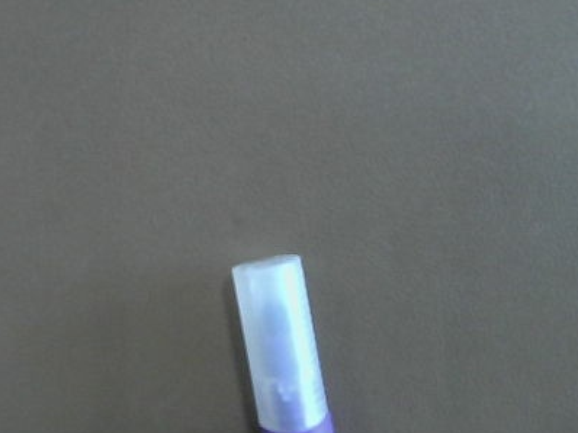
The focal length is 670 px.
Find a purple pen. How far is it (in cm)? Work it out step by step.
Position in the image: (294, 417)
Endpoints: (256, 400), (323, 387)
Apparent size = sqrt((323 - 256)^2 + (400 - 387)^2) = 68 px
Physical size ≈ 1.5 cm
Depth = focal length * physical size / apparent size = 670 * 1.5 / 68 = 14.8 cm
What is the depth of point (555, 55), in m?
0.156
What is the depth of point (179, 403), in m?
0.157
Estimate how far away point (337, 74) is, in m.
0.156
